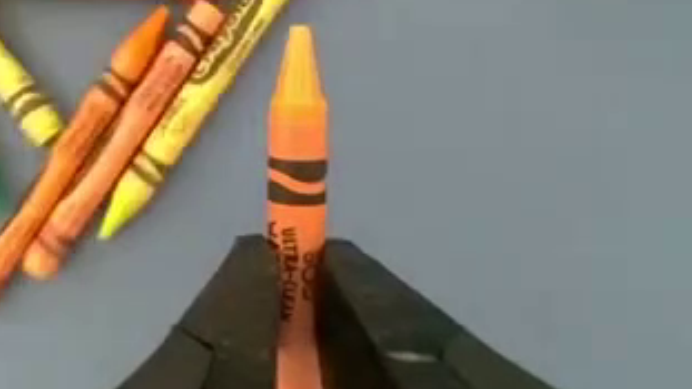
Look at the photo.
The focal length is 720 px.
**Is the spot at pixel (572, 383) nearer to the camera than the orange crayon located at (297, 178), or the other way round?**
The orange crayon located at (297, 178).

**How far away does the spot at pixel (488, 38) sit from the point where this was shot?**
171 millimeters.

**Please identify which of the spot at pixel (408, 250) and the spot at pixel (305, 270) is nearest the camera.**
The spot at pixel (305, 270).

**In this picture, how far from the camera is the spot at pixel (323, 321)?**
95 millimeters.

**what depth is the spot at pixel (337, 330) at**
91 millimeters.

